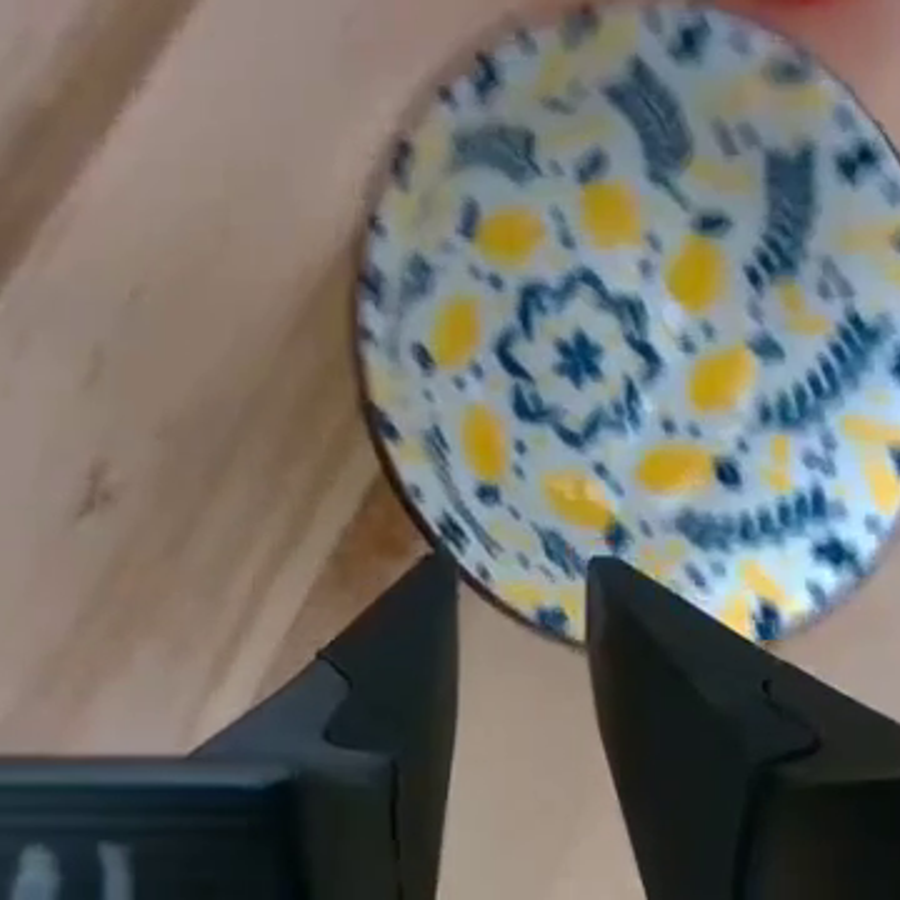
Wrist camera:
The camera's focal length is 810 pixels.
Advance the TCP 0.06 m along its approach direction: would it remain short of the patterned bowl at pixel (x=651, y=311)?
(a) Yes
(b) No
(a)

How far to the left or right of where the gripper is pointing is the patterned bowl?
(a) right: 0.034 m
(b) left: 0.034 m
(a)

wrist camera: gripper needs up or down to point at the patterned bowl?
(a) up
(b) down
(a)

